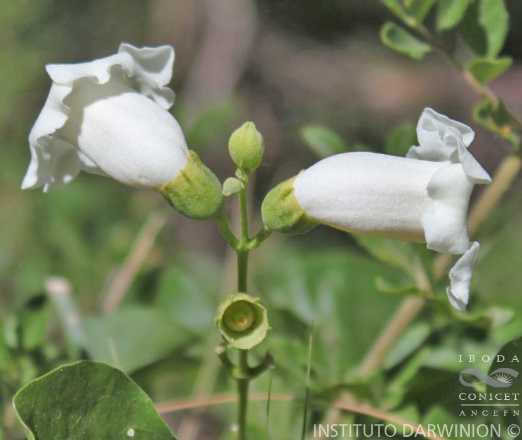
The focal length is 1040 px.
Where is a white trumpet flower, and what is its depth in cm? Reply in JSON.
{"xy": [393, 197], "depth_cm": 21.3}
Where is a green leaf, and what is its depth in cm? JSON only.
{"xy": [133, 338], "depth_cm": 28.6}
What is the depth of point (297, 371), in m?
0.261
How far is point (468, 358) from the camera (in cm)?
26.5
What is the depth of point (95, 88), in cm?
23.0
